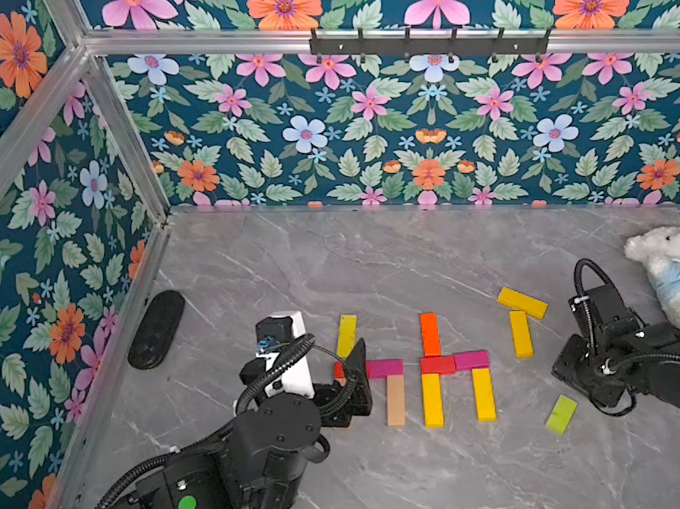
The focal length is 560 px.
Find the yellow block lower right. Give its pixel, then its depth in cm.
(433, 389), 94.2 cm
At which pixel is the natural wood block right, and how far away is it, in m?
(397, 385), 0.954 m
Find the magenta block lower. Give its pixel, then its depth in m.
(470, 360), 0.982 m
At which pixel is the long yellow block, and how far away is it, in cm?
(348, 328), 102.6 cm
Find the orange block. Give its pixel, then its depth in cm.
(430, 329), 102.1 cm
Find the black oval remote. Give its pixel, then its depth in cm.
(157, 331), 99.7 cm
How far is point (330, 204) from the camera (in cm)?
126.1
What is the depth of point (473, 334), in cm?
102.7
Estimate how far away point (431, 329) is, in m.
1.02
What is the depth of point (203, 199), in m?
1.25
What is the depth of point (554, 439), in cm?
90.2
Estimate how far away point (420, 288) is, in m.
1.10
